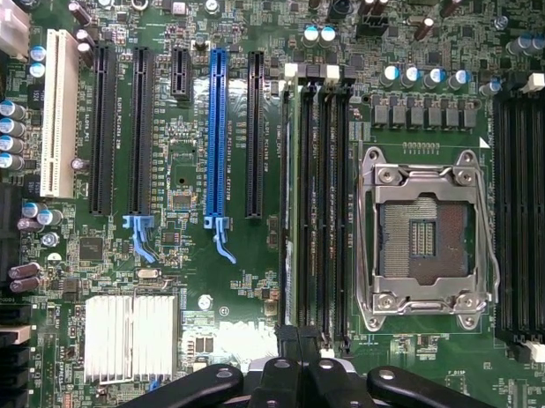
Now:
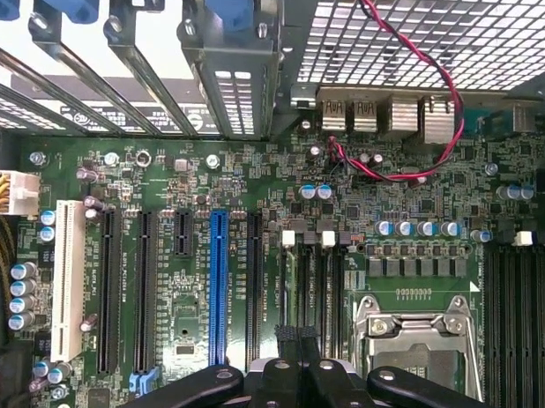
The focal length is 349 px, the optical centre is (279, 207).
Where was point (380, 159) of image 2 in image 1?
[386, 0]
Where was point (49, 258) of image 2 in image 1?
[40, 97]
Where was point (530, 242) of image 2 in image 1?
[543, 85]
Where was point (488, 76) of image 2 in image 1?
out of view
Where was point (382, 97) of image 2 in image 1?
out of view
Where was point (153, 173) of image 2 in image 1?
[149, 17]
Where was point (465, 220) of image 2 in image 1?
[473, 75]
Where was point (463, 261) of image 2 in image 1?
[473, 111]
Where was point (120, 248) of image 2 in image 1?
[114, 93]
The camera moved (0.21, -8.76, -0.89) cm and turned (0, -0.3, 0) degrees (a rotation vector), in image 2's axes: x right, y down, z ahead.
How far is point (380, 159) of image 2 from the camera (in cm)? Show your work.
Same point in image 1: (386, 0)
Lens distortion: small
With the camera's turn undone = (386, 0) rotated by (0, 0.3, 0) degrees = (388, 0)
Parallax in y = 0 − 159 = -159 px
Pixels from centre = 0 − 207 = -207 px
Depth = (focal length × move down − pixels from centre × move ahead) ÷ parallax = (349 × (-8.76) − (-207) × (-0.89)) ÷ (-159) = (-3057.24 − 184.23) ÷ (-159) = -3241.47 ÷ (-159) = 20.4 cm
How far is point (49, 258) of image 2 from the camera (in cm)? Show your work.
Same point in image 1: (40, 97)
Lens distortion: small
With the camera's turn undone = (40, 97) rotated by (0, 0.3, 0) degrees = (43, 97)
Parallax in y = 97 − 258 = -161 px
Pixels from centre = 97 − 207 = -110 px
Depth = (focal length × move down − pixels from centre × move ahead) ÷ parallax = (349 × (-8.76) − (-110) × (-0.89)) ÷ (-161) = (-3057.24 − 97.9) ÷ (-161) = -3155.14 ÷ (-161) = 19.6 cm
